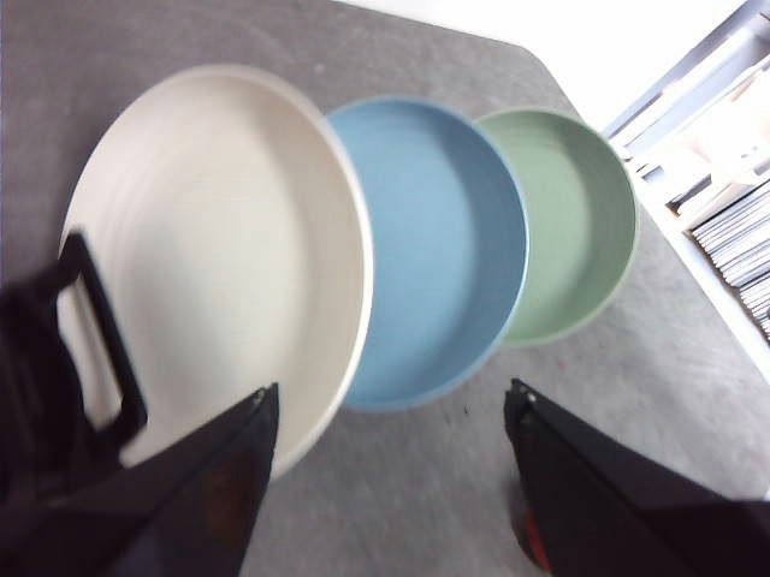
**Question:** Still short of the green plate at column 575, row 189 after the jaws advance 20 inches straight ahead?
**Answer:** No

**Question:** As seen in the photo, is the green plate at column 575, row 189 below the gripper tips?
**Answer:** No

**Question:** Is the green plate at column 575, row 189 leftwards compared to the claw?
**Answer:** No

